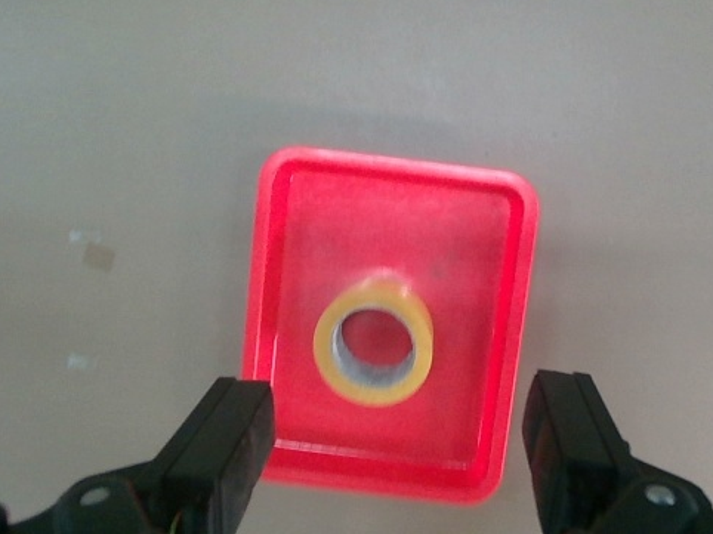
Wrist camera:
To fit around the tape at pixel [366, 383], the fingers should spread 0.112 m.
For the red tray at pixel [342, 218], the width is 0.262 m.
